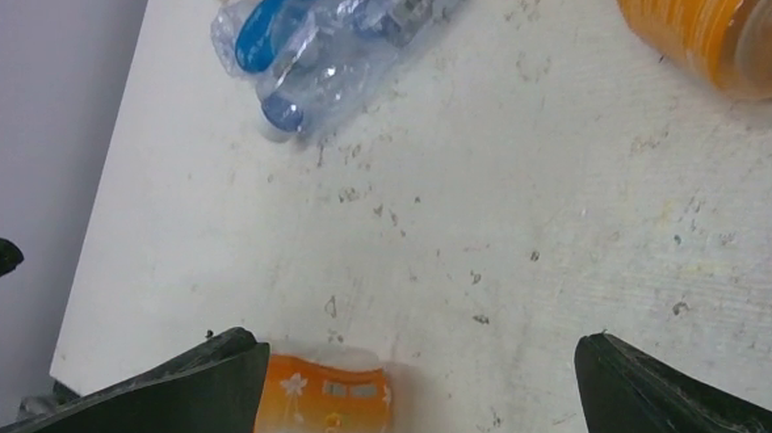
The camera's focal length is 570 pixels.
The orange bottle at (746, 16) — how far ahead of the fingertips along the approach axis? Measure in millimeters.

113 millimeters.

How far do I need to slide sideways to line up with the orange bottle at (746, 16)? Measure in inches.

4.5 inches to the right.

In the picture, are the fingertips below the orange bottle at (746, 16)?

Yes.

